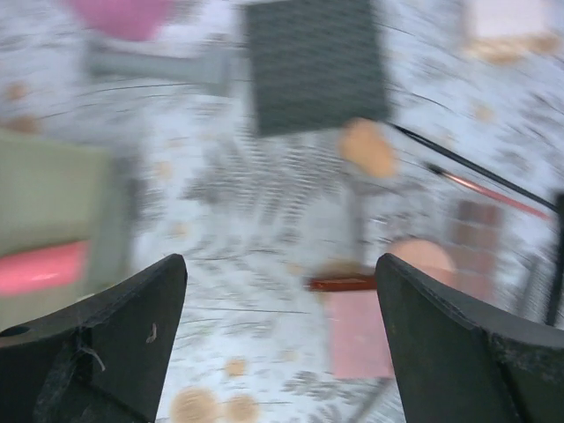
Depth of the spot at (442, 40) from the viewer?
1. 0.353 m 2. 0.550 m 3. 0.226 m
1. 0.353 m
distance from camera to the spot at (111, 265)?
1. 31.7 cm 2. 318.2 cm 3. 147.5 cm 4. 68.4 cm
1. 31.7 cm
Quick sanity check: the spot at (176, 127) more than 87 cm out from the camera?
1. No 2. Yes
1. No
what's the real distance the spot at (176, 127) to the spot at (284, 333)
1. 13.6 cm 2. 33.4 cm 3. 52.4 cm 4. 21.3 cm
4. 21.3 cm
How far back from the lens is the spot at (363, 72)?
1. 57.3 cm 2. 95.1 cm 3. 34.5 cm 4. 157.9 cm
3. 34.5 cm
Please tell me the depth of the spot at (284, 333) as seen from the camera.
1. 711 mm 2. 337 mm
2. 337 mm
